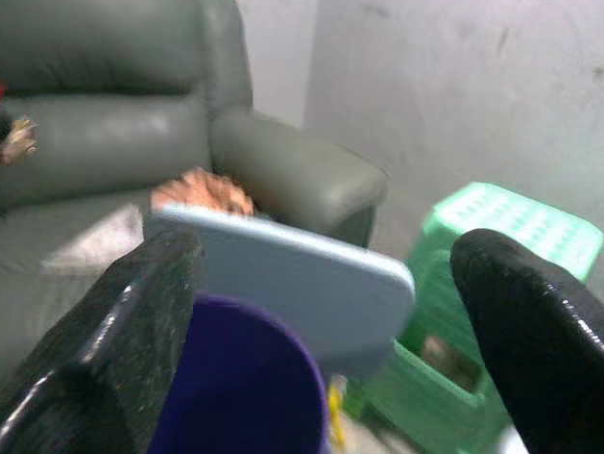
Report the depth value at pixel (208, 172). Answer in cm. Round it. ~107 cm.
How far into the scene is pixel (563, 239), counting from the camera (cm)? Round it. ~68 cm.
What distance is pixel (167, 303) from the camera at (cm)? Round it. ~8 cm.
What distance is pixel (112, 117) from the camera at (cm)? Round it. ~94 cm.
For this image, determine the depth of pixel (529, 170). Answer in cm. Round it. ~87 cm.
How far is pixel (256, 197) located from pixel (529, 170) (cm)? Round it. ~62 cm.
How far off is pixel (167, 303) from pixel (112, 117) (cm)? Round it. ~100 cm.
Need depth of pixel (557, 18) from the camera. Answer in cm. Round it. ~77 cm.
